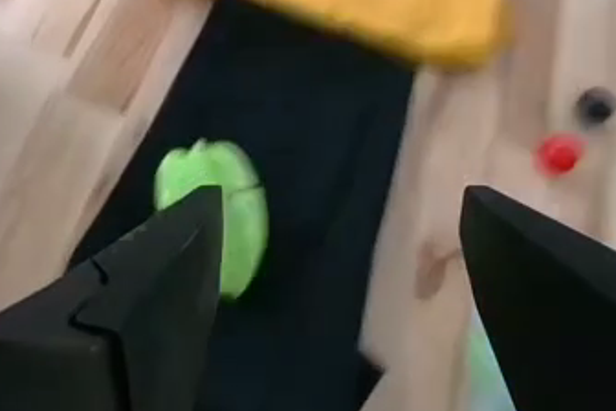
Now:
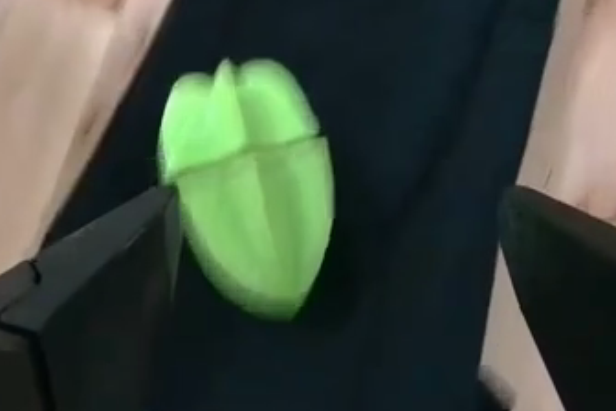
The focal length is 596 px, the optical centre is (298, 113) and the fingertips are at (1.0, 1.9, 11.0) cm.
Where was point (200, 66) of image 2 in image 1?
[183, 144]
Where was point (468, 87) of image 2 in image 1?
[351, 161]
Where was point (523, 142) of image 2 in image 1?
[387, 197]
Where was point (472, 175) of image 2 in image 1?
[358, 212]
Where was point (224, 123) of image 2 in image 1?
[201, 175]
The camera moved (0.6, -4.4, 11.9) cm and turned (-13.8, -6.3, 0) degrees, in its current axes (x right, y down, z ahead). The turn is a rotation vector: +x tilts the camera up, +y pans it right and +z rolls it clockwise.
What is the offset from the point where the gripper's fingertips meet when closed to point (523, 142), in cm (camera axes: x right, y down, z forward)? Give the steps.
In image 1: (387, 197)
Lens distortion: small
Corrected for the turn = (387, 197) rotated by (13.8, 6.3, 0) degrees = (455, 53)
Disparity in y = 53 − 142 = -89 px
Pixels from centre = 53 − 113 = -60 px
Depth = (focal length × move down − pixels from centre × move ahead) / disparity = (596 × (-4.4) − (-60) × 11.9) / (-89) = (-2622.4 − (-714)) / (-89) = -1908.4 / (-89) = 21.4 cm
Right of the camera = (x − centre x) × depth / focal length = (523 − 298) × 21.4 / 596 = 8.1 cm
Down from the camera = (y − centre y) × depth / focal length = (142 − 113) × 21.4 / 596 = 1.0 cm
Offset = (right, down, depth) − fingertips = (8.1, 1.0, 21.4) − (1.0, 1.9, 11.0) = (7.1, -0.9, 10.4) cm
Between the fingers? no
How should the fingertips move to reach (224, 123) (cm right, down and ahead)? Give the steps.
In image 1: (201, 175)
Lens distortion: small
Corrected for the turn = (201, 175) rotated by (13.8, 6.3, 0) degrees = (267, 31)
Disparity in y = 31 − 123 = -92 px
Pixels from centre = 31 − 113 = -82 px
Depth = (focal length × move down − pixels from centre × move ahead) / disparity = (596 × (-4.4) − (-82) × 11.9) / (-92) = (-2622.4 − (-975.8)) / (-92) = -1646.6 / (-92) = 17.9 cm
Right of the camera = (x − centre x) × depth / focal length = (224 − 298) × 17.9 / 596 = -2.2 cm
Down from the camera = (y − centre y) × depth / focal length = (123 − 113) × 17.9 / 596 = 0.3 cm
Offset = (right, down, depth) − fingertips = (-2.2, 0.3, 17.9) − (1.0, 1.9, 11.0) = (-3.2, -1.6, 6.9) cm
Between the fingers? no
